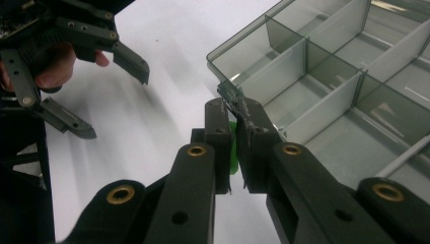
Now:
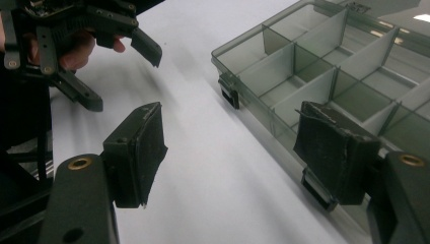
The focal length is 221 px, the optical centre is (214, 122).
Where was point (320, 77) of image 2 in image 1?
[343, 86]
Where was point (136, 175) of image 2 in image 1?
on the gripper
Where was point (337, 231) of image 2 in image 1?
out of view
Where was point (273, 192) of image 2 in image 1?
hidden
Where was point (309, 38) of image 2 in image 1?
[325, 29]
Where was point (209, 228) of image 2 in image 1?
out of view
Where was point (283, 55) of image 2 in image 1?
[293, 54]
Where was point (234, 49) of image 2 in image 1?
[233, 48]
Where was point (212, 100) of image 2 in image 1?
hidden
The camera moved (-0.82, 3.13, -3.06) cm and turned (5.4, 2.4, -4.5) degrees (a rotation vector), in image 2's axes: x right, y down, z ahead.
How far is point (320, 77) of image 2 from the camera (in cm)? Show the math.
Match in image 1: (343, 86)
Lens distortion: small
With the camera's turn undone = (343, 86) rotated by (-5.4, -2.4, 4.5) degrees = (331, 117)
Disparity in y = 117 − 77 = 40 px
Pixels from centre = 117 − 122 = -5 px
Depth = (focal length × move down − pixels from centre × move ahead) ÷ disparity = (221 × 3.13 − (-5) × (-3.06)) ÷ 40 = (691.73 − 15.3) ÷ 40 = 676.43 ÷ 40 = 16.9 cm
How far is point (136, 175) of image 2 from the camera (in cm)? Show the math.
Match in image 1: it moves with the camera, so can't triangulate
Depth ≈ 7.3 cm
